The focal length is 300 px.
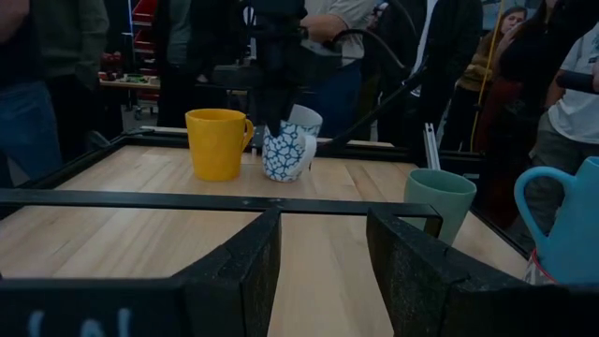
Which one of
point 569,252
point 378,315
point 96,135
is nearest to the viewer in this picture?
point 569,252

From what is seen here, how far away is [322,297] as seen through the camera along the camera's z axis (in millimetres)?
325

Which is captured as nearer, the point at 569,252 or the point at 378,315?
the point at 569,252

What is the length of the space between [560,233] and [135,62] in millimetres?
3704

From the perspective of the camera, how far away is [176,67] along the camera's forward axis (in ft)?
5.401

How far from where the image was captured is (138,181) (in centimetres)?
54.5

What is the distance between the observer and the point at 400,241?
79 millimetres

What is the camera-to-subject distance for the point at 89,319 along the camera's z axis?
3.5 cm

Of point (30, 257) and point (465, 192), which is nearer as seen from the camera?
point (30, 257)

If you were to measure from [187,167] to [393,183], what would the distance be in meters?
0.434

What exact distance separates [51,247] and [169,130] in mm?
510

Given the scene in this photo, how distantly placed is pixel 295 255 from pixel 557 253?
0.861 ft

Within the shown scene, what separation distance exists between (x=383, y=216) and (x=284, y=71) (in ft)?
1.050

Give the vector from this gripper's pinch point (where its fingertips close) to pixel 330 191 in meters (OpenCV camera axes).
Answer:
(0.045, 0.019, 0.469)

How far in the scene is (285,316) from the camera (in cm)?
29.7

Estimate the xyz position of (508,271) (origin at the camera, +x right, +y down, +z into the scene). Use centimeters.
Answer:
(27.5, 13.2, 39.9)

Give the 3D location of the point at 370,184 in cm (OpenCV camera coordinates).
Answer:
(14.1, 2.7, 62.7)

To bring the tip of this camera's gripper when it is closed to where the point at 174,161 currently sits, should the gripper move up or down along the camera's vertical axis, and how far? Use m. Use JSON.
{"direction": "up", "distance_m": 0.041}

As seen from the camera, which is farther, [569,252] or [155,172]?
[155,172]

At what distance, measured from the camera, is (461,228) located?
495 millimetres

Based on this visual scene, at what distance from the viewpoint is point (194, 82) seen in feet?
5.440

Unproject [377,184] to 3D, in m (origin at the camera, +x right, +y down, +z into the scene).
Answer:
(0.158, 0.027, 0.631)

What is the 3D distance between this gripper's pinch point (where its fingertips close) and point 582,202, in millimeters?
217

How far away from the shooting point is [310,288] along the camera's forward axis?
0.334 m

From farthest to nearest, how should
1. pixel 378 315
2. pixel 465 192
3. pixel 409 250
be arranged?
pixel 465 192 → pixel 378 315 → pixel 409 250

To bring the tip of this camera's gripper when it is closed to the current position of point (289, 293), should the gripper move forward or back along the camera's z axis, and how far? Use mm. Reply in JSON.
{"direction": "forward", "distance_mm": 216}

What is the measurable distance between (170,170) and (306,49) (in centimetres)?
38.2
